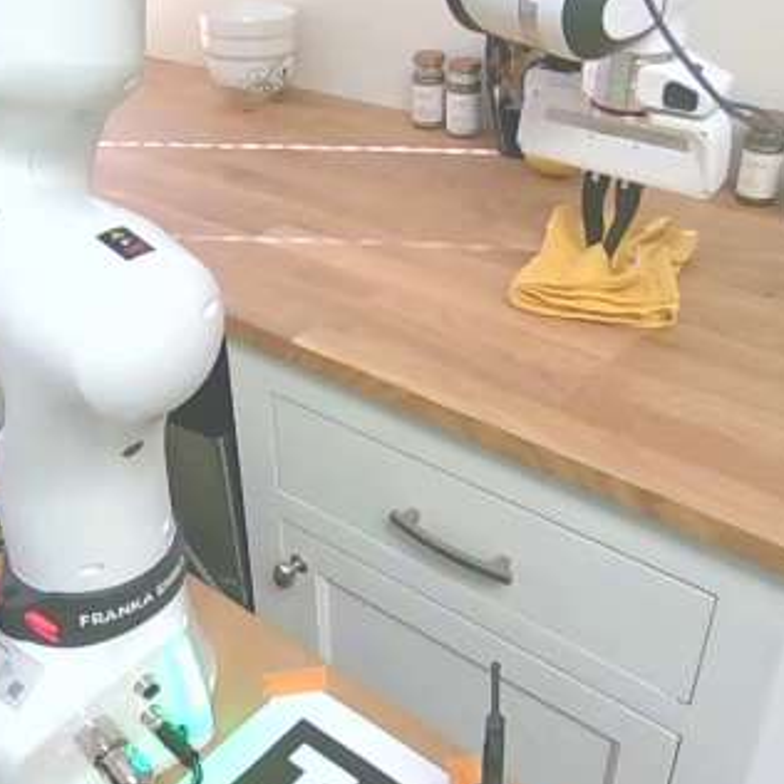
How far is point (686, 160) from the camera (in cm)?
87.4
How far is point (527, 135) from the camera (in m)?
0.957
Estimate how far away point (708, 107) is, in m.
0.833
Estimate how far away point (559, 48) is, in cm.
77.9
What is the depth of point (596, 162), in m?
0.927
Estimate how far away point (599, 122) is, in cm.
90.9
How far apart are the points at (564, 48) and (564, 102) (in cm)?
14.6
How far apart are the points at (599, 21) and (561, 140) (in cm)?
19.0
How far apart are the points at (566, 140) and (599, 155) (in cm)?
3.5
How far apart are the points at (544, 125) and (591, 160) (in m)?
0.058
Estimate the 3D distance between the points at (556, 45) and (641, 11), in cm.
7.1
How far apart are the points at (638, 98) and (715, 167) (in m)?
0.094
